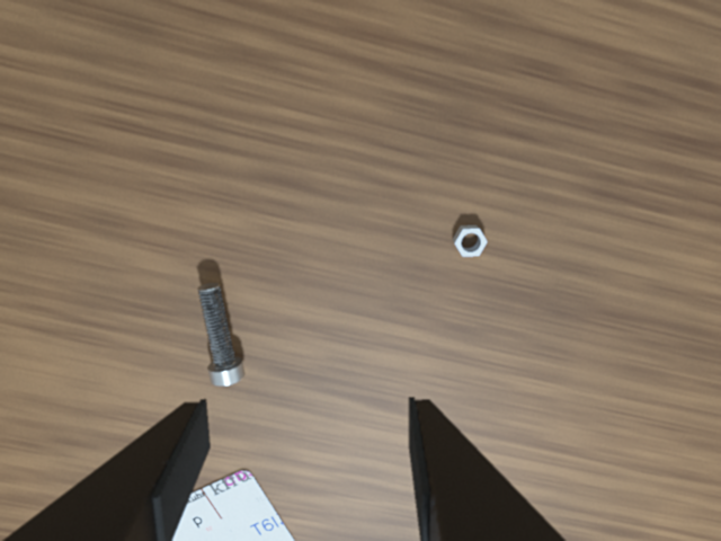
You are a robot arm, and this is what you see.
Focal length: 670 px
> Any idea how far the nut at (470, 250) is from the spot at (287, 96)? Use m.
about 0.080 meters
> So how far away from us is the spot at (444, 240) in this picture? Use m.
about 0.233 meters
> Is the separation between the bolt at (219, 338) and the camera under 0.33 meters? Answer yes or no.
yes
> What is the distance between the camera and the spot at (105, 18)? Use m.
about 0.207 meters
